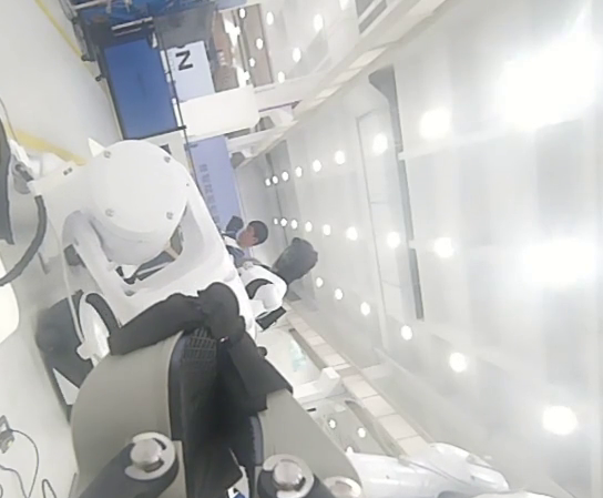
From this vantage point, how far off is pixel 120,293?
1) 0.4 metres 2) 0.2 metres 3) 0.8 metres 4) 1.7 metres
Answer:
1) 0.4 metres
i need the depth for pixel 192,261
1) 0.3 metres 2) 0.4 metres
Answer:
2) 0.4 metres
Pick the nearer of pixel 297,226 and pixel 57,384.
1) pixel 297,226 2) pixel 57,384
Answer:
2) pixel 57,384
